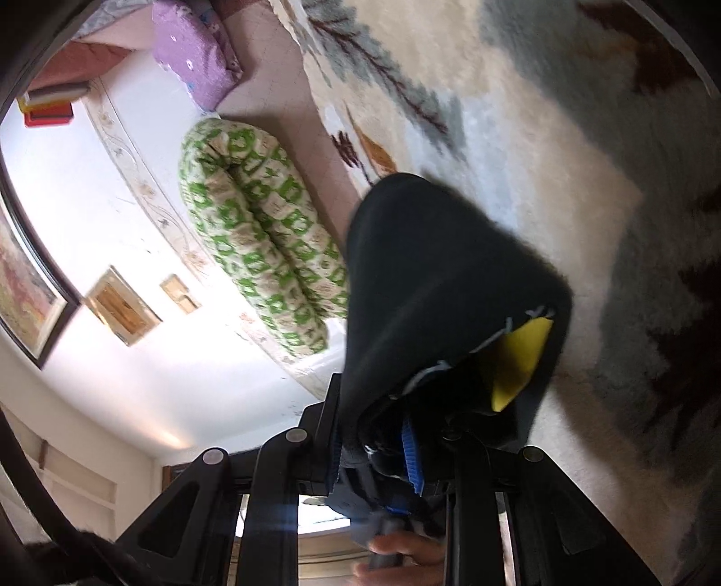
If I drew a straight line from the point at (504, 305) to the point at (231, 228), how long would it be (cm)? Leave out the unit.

39

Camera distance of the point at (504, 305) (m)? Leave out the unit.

0.07

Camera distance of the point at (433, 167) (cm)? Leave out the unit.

12

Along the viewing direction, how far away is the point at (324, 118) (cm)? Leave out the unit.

34

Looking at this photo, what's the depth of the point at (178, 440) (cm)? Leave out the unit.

157

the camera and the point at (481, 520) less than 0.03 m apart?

nope

